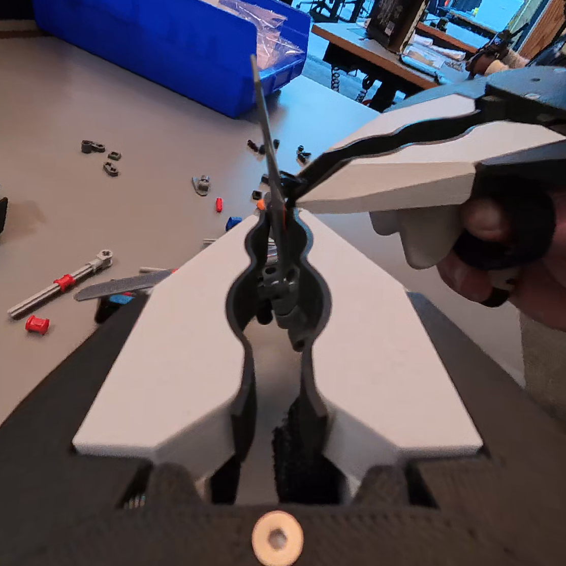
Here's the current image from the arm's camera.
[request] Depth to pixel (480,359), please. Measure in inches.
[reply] 3.1 in.
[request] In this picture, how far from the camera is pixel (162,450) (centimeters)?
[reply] 6.5 cm.
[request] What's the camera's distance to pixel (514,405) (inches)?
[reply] 2.8 in.
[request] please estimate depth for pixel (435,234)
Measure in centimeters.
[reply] 17.6 cm.
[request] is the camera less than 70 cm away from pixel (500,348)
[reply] Yes.
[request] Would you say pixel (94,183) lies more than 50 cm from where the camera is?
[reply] No.
